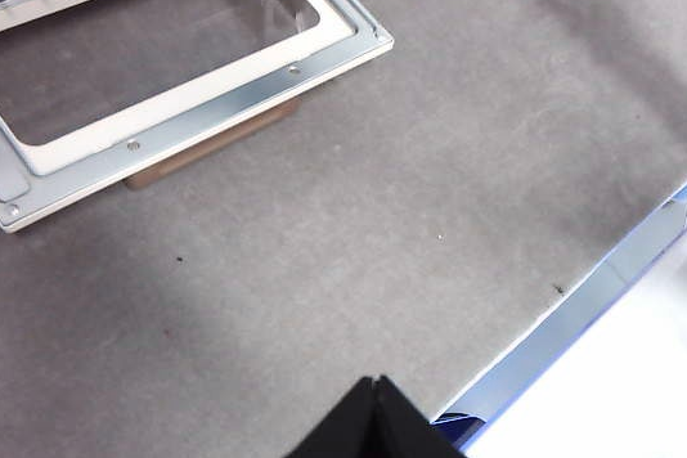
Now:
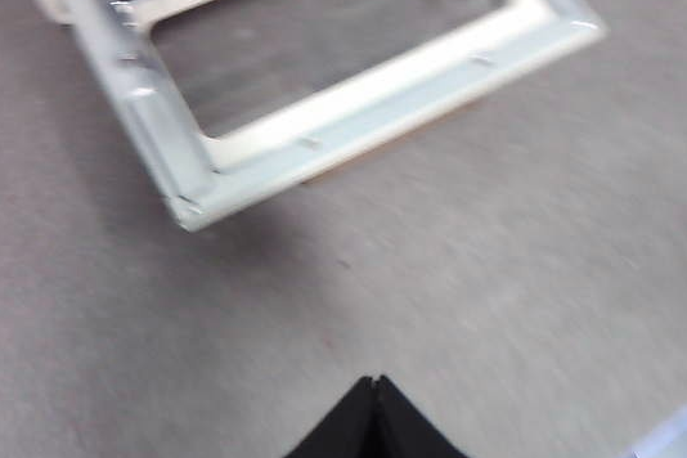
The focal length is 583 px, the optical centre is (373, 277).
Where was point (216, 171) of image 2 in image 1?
[36, 175]
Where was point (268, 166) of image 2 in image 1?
[89, 167]
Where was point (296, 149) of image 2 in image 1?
[119, 151]
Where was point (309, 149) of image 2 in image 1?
[132, 151]
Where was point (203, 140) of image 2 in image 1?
[21, 148]
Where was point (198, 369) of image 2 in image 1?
[33, 371]
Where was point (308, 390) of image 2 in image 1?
[150, 377]
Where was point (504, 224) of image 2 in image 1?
[328, 212]
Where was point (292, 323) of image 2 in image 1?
[130, 317]
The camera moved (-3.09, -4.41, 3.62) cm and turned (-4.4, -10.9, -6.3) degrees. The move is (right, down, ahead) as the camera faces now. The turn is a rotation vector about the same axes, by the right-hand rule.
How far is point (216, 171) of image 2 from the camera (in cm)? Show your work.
In image 1: (36, 175)
Lens distortion: small
Corrected for the turn = (36, 175) rotated by (4.4, 10.9, 6.3) degrees = (180, 110)
Disparity in y = 110 − 171 = -61 px
Pixels from centre = 110 − 277 = -167 px
Depth = (focal length × move down − pixels from centre × move ahead) / disparity = (583 × (-4.41) − (-167) × 3.62) / (-61) = (-2571.03 − (-604.54)) / (-61) = -1966.49 / (-61) = 32.2 cm
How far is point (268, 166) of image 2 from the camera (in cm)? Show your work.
In image 1: (89, 167)
Lens distortion: small
Corrected for the turn = (89, 167) rotated by (4.4, 10.9, 6.3) degrees = (227, 106)
Disparity in y = 106 − 166 = -60 px
Pixels from centre = 106 − 277 = -171 px
Depth = (focal length × move down − pixels from centre × move ahead) / disparity = (583 × (-4.41) − (-171) × 3.62) / (-60) = (-2571.03 − (-619.02)) / (-60) = -1952.01 / (-60) = 32.5 cm
